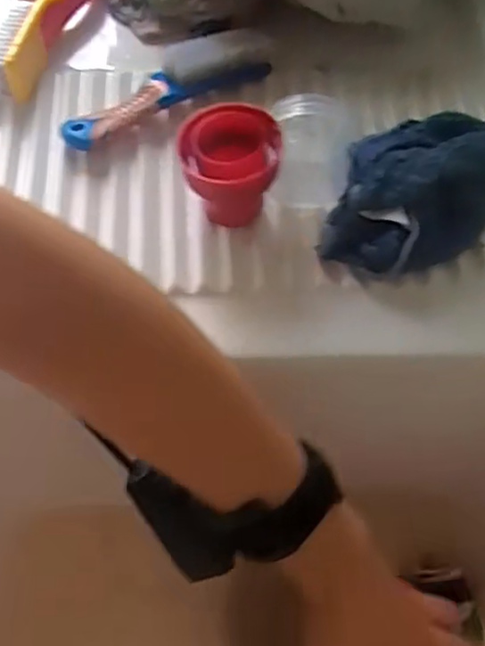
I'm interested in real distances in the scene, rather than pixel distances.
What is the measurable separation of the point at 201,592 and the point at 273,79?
1.173ft

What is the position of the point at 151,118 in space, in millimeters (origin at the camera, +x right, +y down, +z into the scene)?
(-61, -136, 445)

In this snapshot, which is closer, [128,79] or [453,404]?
[453,404]

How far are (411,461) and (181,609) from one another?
0.582 ft

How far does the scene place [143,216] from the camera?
459mm

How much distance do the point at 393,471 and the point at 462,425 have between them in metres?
0.061

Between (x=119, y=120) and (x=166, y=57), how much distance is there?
61 mm

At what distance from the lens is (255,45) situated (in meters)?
0.475

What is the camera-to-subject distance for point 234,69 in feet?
1.508

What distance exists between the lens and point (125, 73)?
0.478 meters

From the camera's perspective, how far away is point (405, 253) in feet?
1.299

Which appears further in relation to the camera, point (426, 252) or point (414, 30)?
point (414, 30)

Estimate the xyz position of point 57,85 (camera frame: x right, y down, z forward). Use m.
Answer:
(-0.133, -0.171, 0.481)

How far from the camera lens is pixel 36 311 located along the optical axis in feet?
0.761

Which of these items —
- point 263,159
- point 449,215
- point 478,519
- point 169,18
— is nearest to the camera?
point 263,159

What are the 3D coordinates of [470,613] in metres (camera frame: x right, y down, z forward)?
(0.150, 0.191, 0.454)

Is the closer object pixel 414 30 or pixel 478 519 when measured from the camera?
pixel 478 519

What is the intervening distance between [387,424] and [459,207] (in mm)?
141

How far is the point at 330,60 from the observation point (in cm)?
51.7

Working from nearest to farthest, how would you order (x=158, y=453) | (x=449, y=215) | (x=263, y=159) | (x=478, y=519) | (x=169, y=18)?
(x=158, y=453) < (x=263, y=159) < (x=449, y=215) < (x=478, y=519) < (x=169, y=18)

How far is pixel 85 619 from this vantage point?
1.424 feet

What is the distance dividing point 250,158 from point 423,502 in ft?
0.844

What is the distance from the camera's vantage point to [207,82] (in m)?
0.459
